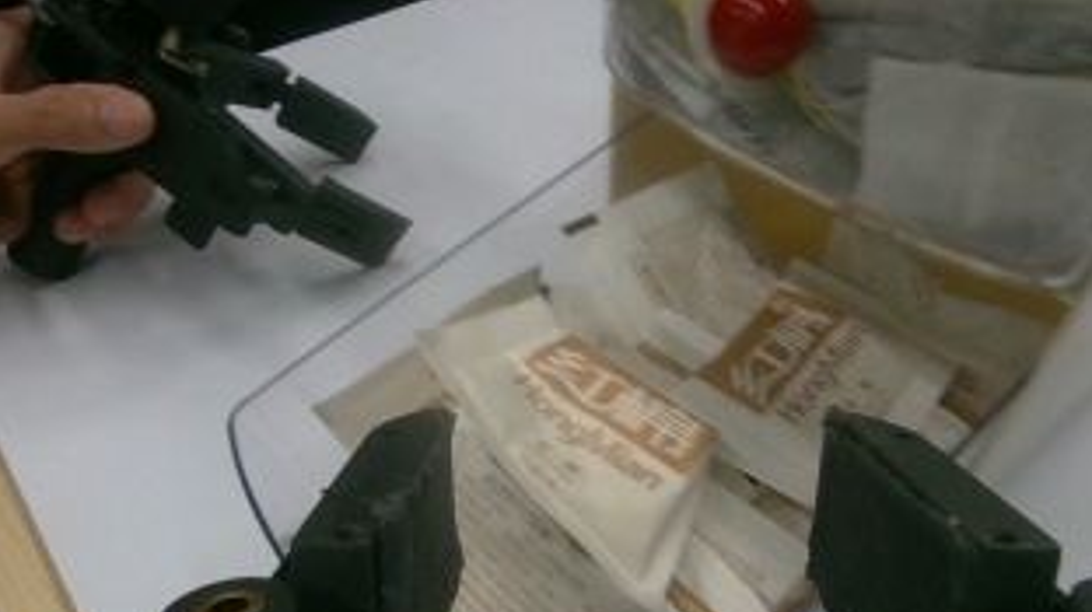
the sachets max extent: 0.06 m
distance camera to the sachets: 0.16 m
